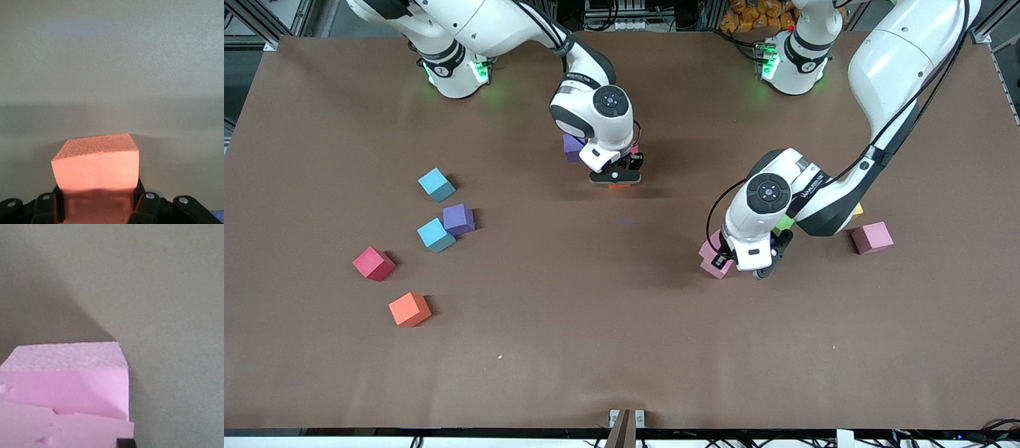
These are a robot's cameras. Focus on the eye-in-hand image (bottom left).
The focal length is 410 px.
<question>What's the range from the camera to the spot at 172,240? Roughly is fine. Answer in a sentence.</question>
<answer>The spot at 172,240 appears at a camera distance of 0.24 metres.</answer>
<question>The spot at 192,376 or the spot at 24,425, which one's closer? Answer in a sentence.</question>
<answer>In this photo, of the spot at 24,425 and the spot at 192,376, the one closer to the camera is the spot at 24,425.</answer>
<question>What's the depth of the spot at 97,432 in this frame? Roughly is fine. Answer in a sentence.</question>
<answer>In this image, the depth of the spot at 97,432 is roughly 0.17 metres.</answer>
